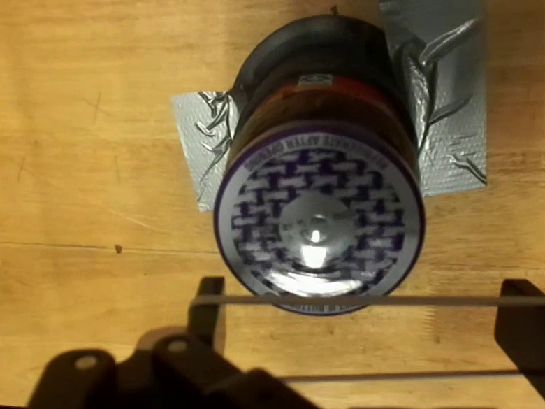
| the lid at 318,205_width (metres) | 0.06 |
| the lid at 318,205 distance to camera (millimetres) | 160 |
